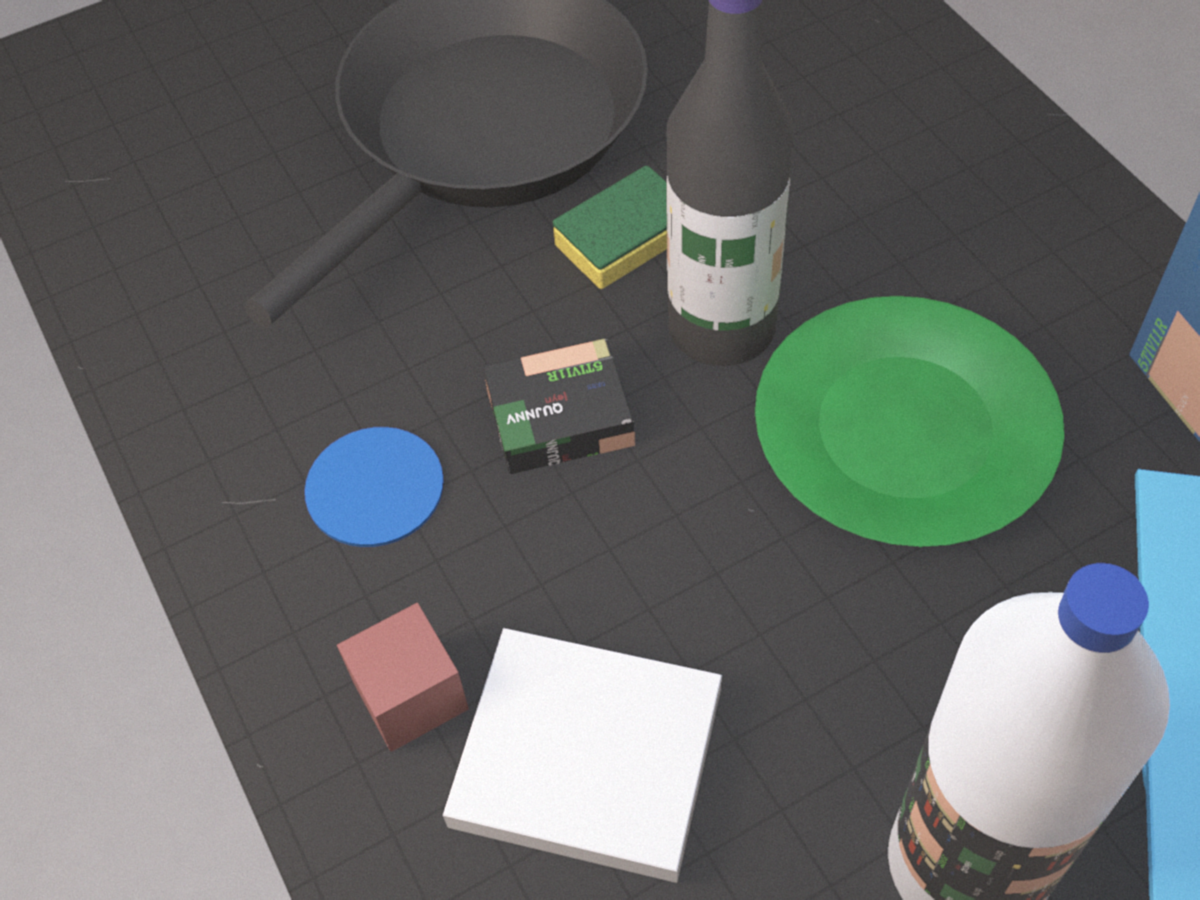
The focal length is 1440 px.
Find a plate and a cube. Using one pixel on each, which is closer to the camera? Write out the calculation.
Plate: pixel (909, 421), depth: about 95.8 cm
Cube: pixel (404, 676), depth: about 81.9 cm
Depths: 81.9 < 95.8
Closer to the camera: cube
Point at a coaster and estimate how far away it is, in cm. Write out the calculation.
Pixel: (374, 487)
Edge pixels: (306, 487), (442, 487)
Apparent size = 442 - 306 = 136 px
Physical size: about 9.0 cm
Distance = focal length * physical size / apparent size = 1440 * 9.0 / 136 = 95.3 cm
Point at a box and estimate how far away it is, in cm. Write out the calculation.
Pixel: (586, 754)
Edge pixels: (472, 724), (699, 779)
Apparent size = sqrt((699 - 472)^2 + (779 - 724)^2) = 234 px
Physical size: about 13.5 cm
Distance = focal length * physical size / apparent size = 1440 * 13.5 / 234 = 83.1 cm
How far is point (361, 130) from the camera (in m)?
1.10
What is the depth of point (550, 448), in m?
0.94
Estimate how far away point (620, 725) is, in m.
0.83
